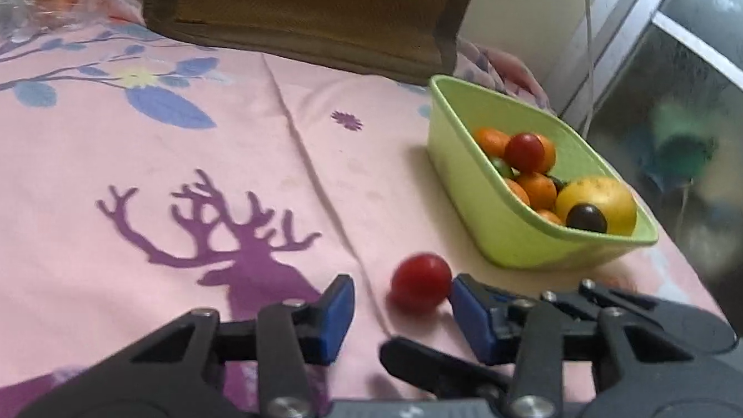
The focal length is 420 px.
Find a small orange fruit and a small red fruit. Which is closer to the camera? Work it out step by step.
Small orange fruit: at (537, 185), depth ≈ 29.5 cm
Small red fruit: at (423, 278), depth ≈ 18.2 cm
Comparison: 18.2 < 29.5
Closer to the camera: small red fruit
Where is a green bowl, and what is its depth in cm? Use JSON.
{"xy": [509, 233], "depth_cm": 23.0}
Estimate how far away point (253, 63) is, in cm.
32.8
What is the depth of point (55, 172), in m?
0.150
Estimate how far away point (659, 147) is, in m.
0.594
